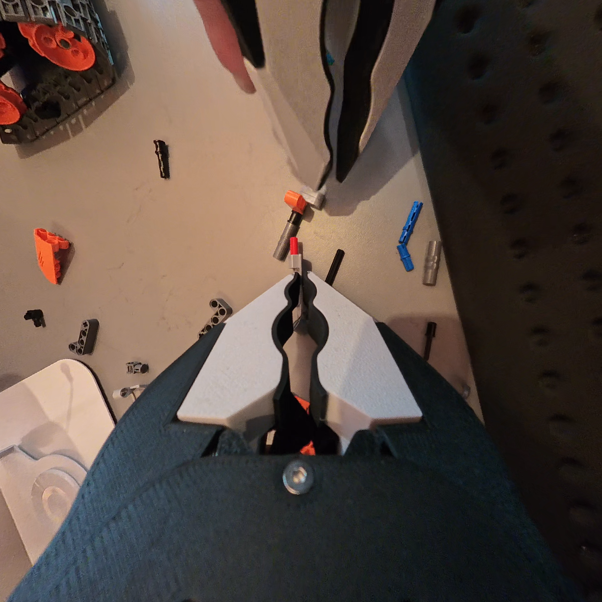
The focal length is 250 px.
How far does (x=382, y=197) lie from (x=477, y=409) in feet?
0.451

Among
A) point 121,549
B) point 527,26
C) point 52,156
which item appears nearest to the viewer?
point 121,549

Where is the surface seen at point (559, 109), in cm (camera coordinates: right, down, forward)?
(11.5, -8.5, 11.2)

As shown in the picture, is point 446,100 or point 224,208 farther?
point 224,208

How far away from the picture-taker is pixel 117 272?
0.200 metres

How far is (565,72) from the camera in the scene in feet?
0.362

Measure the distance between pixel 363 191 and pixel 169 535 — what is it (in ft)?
0.540

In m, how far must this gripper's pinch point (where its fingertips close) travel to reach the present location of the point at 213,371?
0.088

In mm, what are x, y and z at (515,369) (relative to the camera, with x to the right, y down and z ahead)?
(108, 35, 127)

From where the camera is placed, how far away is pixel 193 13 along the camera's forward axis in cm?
16.8

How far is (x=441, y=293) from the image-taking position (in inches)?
5.83

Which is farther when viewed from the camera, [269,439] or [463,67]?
[269,439]

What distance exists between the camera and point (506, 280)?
12.3cm

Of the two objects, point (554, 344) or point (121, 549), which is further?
point (554, 344)

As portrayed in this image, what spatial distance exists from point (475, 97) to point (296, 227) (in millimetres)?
107

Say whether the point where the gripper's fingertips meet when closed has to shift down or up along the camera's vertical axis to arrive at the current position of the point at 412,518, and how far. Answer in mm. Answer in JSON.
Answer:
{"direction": "down", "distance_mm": 53}

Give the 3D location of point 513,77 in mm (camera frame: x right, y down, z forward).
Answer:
(96, -101, 115)

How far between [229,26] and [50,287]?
24.7cm

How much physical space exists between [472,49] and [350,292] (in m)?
0.129

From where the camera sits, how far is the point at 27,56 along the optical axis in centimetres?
20.0

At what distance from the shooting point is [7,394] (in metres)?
0.236

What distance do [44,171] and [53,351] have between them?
152 mm

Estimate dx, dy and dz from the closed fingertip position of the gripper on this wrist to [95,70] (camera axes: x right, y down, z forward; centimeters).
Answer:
(-15.0, -15.2, 3.2)

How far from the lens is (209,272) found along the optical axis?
182 mm

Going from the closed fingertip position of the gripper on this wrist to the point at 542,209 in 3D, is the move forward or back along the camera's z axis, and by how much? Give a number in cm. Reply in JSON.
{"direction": "back", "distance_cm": 3.5}

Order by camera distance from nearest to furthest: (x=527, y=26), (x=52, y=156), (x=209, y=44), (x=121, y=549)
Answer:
(x=121, y=549) → (x=527, y=26) → (x=209, y=44) → (x=52, y=156)

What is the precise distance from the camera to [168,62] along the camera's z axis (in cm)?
17.5
